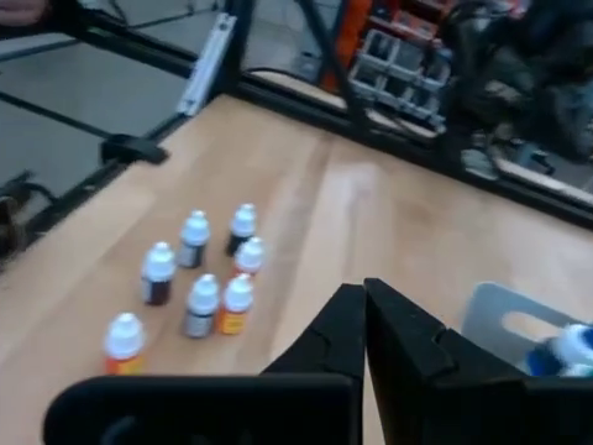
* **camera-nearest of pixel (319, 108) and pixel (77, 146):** pixel (319, 108)
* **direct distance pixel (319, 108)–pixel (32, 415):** 52.7 centimeters
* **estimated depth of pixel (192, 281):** 30.6 centimeters
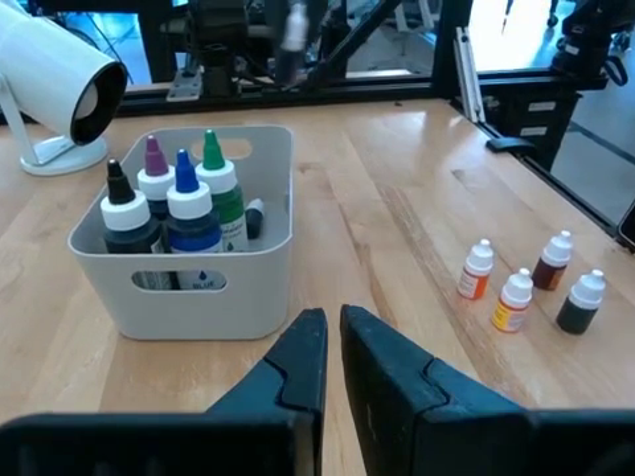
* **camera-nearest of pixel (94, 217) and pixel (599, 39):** pixel (94, 217)
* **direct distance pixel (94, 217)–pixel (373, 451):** 26.8 centimeters
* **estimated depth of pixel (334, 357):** 29.3 centimeters
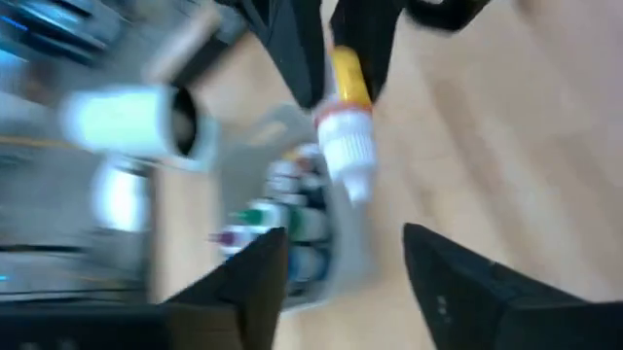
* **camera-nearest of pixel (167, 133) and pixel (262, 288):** pixel (262, 288)
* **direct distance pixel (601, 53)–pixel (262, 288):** 30.3 centimeters
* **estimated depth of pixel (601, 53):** 23.4 centimeters
